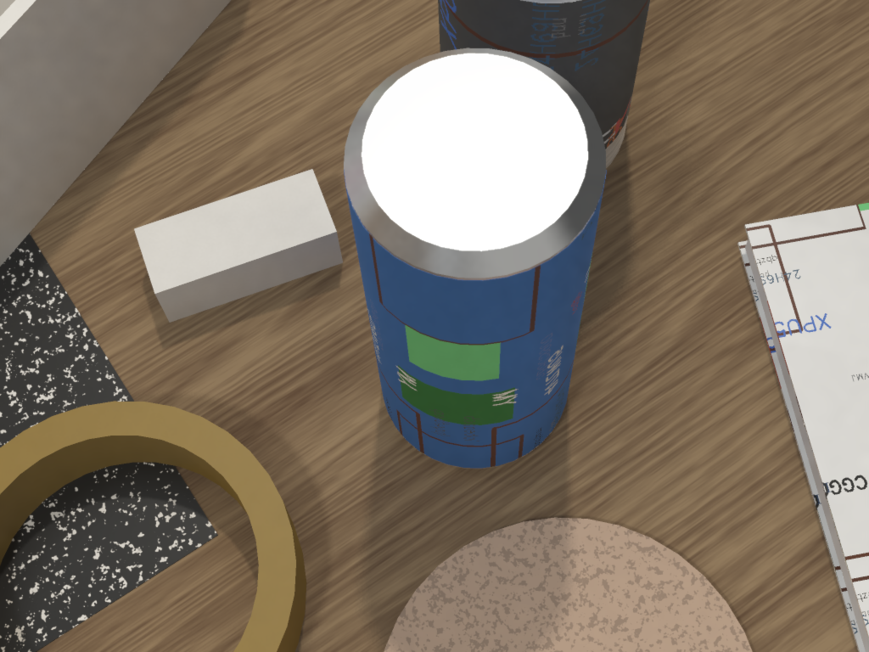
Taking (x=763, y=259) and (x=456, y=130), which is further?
(x=763, y=259)

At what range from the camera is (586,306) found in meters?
0.414

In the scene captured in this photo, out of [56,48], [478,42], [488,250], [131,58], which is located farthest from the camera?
[131,58]

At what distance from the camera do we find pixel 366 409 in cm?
40.4

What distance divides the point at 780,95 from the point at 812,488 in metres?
0.127

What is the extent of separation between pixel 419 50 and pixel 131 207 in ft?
0.338

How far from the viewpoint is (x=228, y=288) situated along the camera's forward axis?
1.345 feet

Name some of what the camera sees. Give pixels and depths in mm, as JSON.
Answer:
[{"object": "can", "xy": [474, 247], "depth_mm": 274}]

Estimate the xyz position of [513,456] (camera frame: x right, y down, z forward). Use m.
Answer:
(0.022, 0.036, 0.387)

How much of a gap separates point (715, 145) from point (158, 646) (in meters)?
0.220

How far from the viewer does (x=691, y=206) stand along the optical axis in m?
0.426

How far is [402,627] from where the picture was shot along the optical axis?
375 millimetres

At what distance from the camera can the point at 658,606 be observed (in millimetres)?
376

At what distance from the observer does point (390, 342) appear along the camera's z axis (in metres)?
0.329

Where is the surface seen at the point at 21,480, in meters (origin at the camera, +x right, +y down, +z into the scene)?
(-0.110, 0.041, 0.376)

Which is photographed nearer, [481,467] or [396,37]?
[481,467]

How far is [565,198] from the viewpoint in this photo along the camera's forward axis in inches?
10.92

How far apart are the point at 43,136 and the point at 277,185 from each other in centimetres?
6.8
